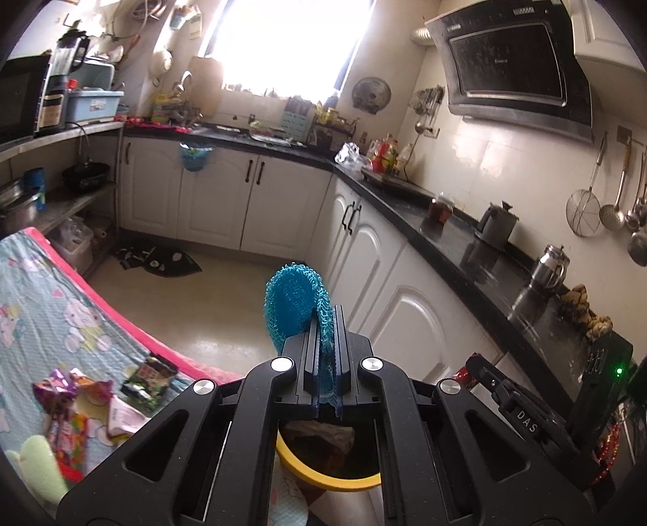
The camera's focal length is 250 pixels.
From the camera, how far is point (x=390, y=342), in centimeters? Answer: 61.7cm
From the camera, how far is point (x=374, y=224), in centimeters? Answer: 82.8cm
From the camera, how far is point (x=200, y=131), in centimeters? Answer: 115.1cm
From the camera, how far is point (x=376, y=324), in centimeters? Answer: 69.8cm
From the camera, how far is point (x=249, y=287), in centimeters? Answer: 136.4cm
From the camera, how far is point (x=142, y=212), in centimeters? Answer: 119.5cm
